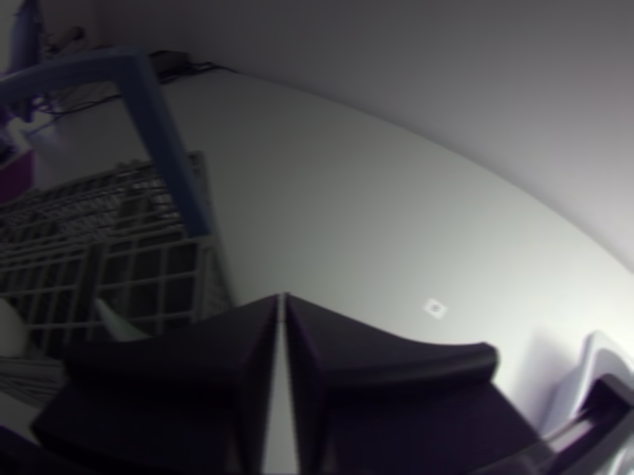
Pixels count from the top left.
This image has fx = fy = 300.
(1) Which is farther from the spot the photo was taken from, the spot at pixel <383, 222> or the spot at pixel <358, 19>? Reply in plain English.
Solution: Probably the spot at pixel <358, 19>.
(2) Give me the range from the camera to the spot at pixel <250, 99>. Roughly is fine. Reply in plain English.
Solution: Around 54 centimeters.
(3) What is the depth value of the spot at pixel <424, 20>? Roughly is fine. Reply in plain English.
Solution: Looks like 33 centimeters.
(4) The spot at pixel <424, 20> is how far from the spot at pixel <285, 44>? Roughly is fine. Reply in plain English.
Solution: Roughly 31 centimeters in a straight line.
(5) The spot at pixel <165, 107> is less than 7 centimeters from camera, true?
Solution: no
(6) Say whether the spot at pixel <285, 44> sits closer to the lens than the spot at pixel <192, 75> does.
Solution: yes
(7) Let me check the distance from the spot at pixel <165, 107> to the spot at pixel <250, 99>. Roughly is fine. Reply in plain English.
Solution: Roughly 51 centimeters in a straight line.
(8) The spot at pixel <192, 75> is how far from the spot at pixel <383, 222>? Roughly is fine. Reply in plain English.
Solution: Somewhere around 71 centimeters.
